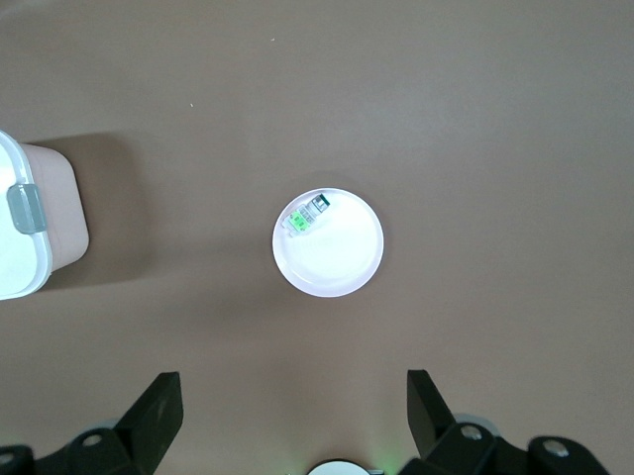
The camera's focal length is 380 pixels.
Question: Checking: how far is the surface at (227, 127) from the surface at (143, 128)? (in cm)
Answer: 14.2 cm

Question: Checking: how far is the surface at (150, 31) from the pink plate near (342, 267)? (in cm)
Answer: 49.5 cm

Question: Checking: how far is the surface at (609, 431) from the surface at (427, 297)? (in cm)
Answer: 42.7 cm

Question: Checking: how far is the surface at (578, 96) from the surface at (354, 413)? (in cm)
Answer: 65.8 cm

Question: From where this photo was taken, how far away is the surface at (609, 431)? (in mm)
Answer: 696 mm

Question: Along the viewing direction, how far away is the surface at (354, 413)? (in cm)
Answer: 71.0 cm

